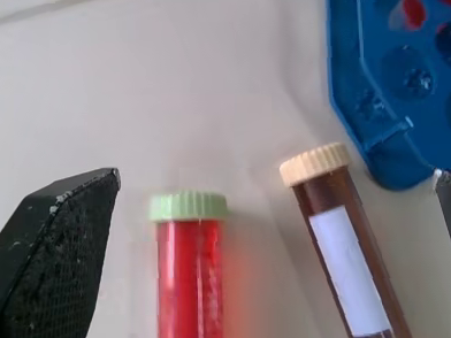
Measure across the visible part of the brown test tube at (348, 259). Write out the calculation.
Real size ~ 2.6 cm
Edges: (323, 268), (377, 249)
Apparent size = sqrt((377 - 323)**2 + (268 - 249)**2) = 57 px
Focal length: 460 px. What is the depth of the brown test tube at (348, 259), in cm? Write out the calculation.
Depth = focal length * real size / apparent size = 460 * 2.6 / 57 = 21.0 cm
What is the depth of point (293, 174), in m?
0.21
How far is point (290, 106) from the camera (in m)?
0.25
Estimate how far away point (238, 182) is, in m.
0.24
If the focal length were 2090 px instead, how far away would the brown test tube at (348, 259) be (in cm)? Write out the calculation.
Depth = focal length * real size / apparent size = 2090 * 2.6 / 57 = 95.3 cm
